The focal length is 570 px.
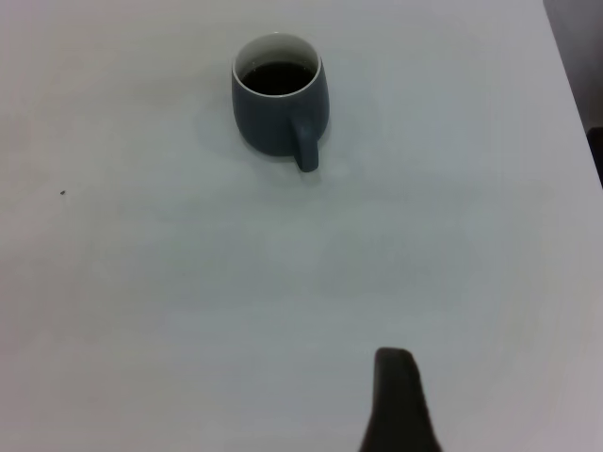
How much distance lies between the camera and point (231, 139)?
598 millimetres

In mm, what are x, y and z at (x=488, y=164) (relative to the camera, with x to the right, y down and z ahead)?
(195, -68, 585)

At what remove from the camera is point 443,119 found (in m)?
0.612

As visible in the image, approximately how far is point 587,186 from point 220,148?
1.212 ft

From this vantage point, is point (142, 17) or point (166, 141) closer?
point (166, 141)

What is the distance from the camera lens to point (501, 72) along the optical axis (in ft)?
2.115

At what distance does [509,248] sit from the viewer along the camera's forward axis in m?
0.539

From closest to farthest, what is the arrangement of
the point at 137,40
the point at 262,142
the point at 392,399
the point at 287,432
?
the point at 392,399 < the point at 287,432 < the point at 262,142 < the point at 137,40

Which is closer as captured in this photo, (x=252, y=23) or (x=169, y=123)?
(x=169, y=123)

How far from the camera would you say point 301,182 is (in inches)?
22.55

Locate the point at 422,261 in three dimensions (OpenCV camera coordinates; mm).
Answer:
(117, 28, 531)

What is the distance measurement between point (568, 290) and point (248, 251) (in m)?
0.291

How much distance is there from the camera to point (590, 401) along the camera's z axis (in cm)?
47.1

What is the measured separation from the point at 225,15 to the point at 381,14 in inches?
7.29

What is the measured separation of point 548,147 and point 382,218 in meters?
0.196

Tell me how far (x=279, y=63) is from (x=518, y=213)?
0.917 ft

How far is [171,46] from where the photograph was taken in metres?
0.661

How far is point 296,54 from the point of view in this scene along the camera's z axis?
22.66 inches

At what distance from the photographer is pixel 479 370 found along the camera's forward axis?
483 millimetres

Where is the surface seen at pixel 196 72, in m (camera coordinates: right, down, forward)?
(-0.112, -0.178, 0.643)

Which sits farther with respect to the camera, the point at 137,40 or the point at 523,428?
the point at 137,40

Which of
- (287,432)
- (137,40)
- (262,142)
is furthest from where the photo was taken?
(137,40)

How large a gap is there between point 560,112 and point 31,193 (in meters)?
0.550
